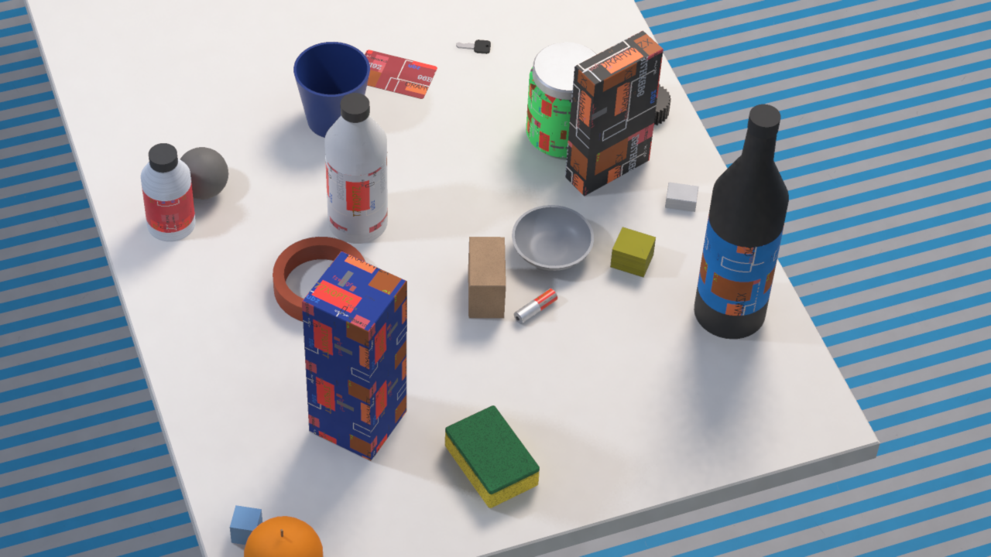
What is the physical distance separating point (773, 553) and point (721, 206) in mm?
1095

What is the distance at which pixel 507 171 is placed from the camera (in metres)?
2.514

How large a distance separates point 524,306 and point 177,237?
1.250ft

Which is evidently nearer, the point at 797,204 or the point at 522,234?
the point at 522,234

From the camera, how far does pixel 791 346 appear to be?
237.4 centimetres

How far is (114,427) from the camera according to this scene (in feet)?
10.891

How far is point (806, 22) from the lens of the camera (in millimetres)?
3892

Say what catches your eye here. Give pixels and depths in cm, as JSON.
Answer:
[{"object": "ball", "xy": [206, 172], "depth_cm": 243.3}, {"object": "box", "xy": [486, 277], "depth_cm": 234.8}]

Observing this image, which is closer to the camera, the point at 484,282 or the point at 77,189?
the point at 484,282

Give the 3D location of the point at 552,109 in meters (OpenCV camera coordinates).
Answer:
(0.062, -0.183, 2.466)

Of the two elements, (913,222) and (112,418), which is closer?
(112,418)

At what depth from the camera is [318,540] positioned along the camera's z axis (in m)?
2.148

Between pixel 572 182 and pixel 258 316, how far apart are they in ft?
1.254

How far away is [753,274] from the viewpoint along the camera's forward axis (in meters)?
2.295

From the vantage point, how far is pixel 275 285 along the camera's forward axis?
2.373m

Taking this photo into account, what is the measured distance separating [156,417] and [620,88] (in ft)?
3.938

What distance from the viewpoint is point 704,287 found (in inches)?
92.19

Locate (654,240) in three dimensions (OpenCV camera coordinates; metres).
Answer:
(0.169, -0.040, 2.420)
